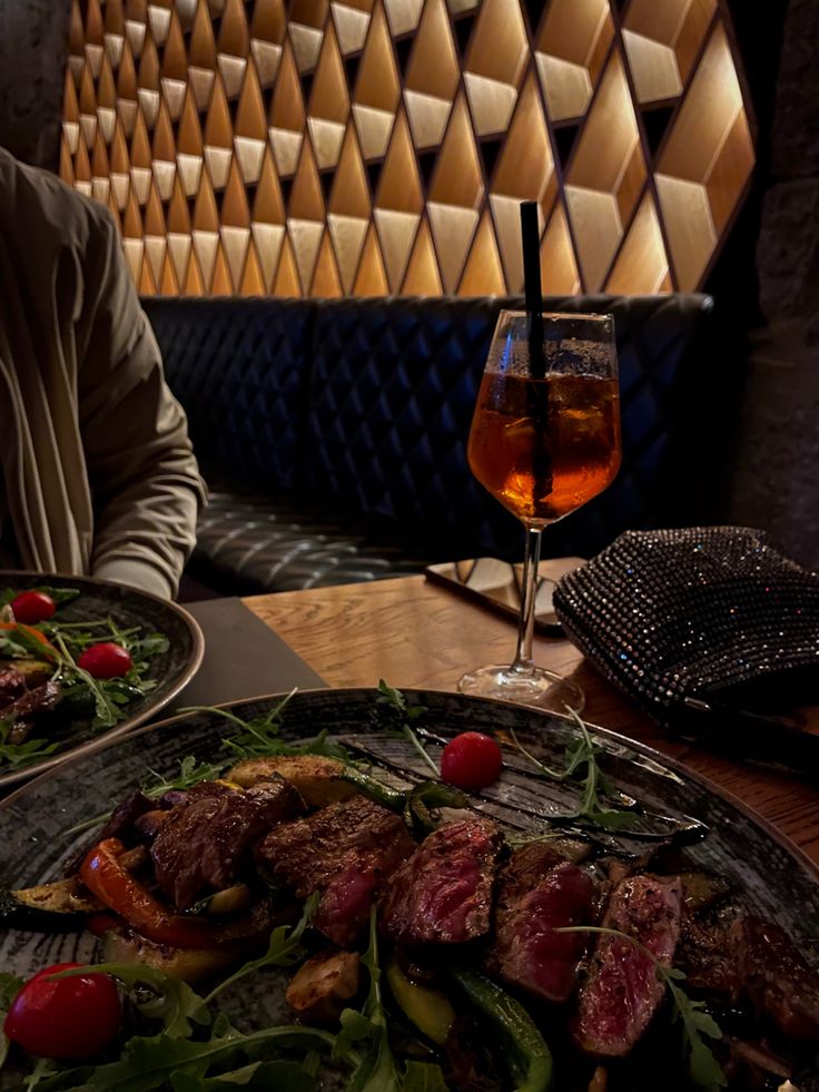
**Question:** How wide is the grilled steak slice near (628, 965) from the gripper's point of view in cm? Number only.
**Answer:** 3

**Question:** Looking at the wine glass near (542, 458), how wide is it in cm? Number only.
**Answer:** 8

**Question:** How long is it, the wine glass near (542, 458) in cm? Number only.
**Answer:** 21

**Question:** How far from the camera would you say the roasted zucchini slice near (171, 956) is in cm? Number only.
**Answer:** 44

